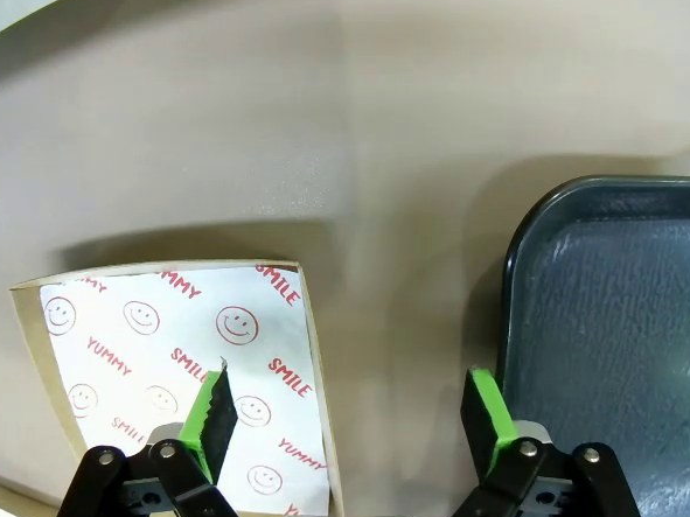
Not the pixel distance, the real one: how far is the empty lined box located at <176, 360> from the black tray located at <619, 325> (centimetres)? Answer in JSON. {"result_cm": 19.1}
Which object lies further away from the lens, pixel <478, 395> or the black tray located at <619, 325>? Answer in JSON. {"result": "black tray located at <619, 325>"}
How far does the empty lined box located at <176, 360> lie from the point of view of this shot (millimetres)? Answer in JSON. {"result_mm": 173}
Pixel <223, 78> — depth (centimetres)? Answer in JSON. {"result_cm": 13.8}
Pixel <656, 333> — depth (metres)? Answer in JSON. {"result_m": 0.149}
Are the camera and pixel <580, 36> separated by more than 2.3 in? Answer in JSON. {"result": true}
